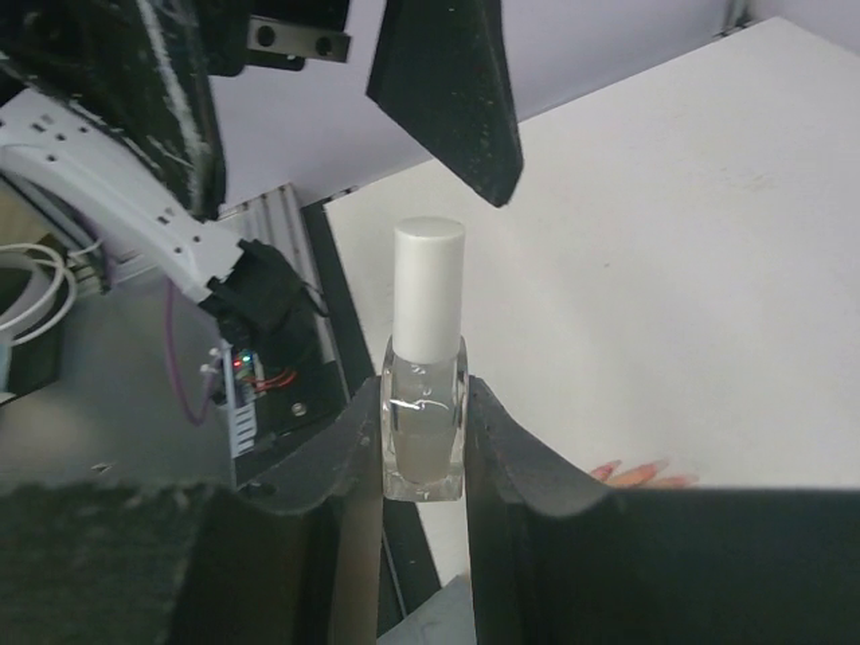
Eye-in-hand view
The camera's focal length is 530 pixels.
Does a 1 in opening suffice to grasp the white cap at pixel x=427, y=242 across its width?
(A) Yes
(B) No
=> (A) Yes
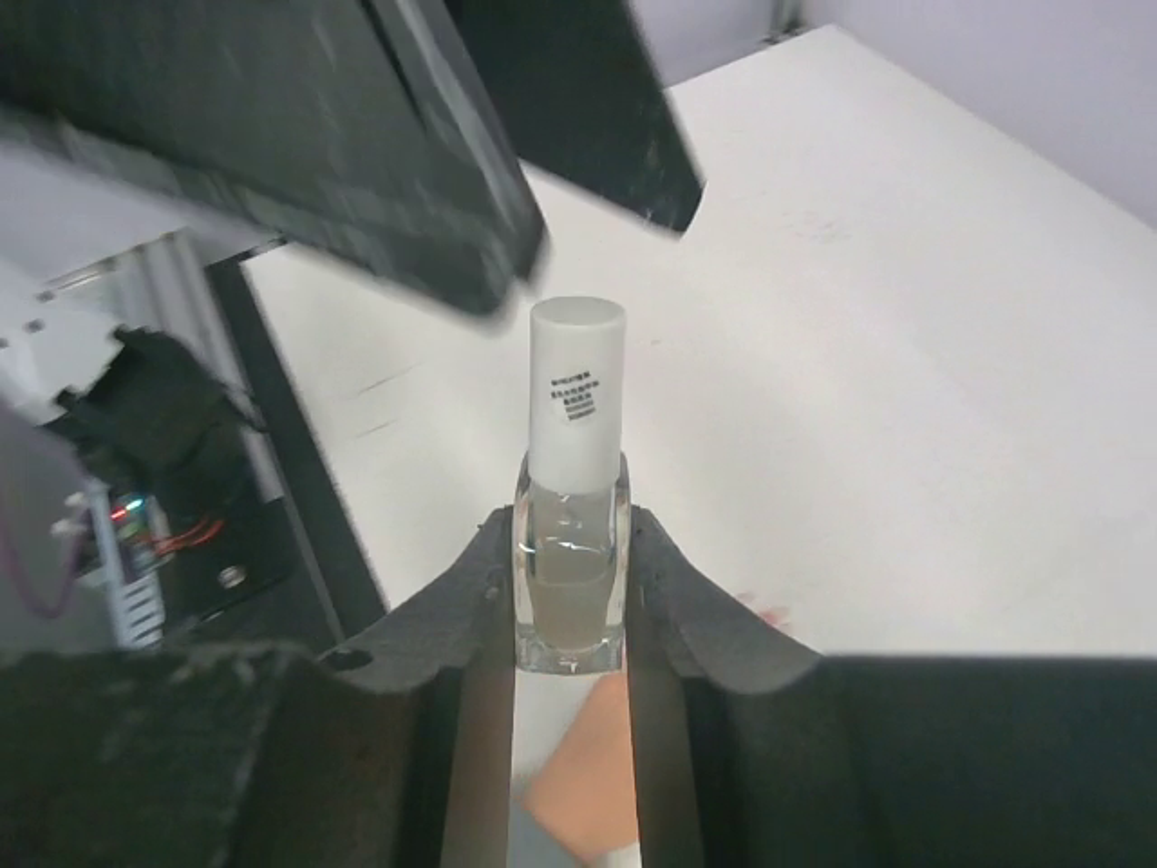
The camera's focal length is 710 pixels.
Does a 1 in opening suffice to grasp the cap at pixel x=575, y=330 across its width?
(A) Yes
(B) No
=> (A) Yes
